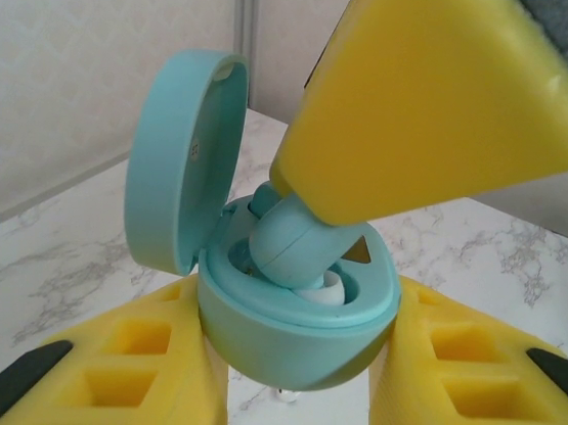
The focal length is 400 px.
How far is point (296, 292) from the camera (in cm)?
7.1
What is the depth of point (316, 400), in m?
0.367
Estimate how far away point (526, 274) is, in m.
0.533
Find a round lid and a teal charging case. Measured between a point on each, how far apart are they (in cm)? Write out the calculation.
Round lid: pixel (188, 135), depth ≈ 6.4 cm
Teal charging case: pixel (289, 341), depth ≈ 6.5 cm
Difference across the image ≈ 3.7 cm
Depth difference = 6.5 - 6.4 = 0.1 cm
Distance = sqrt(difference across the image^2 + depth difference^2) = sqrt(3.7^2 + 0.1^2) = 3.7 cm
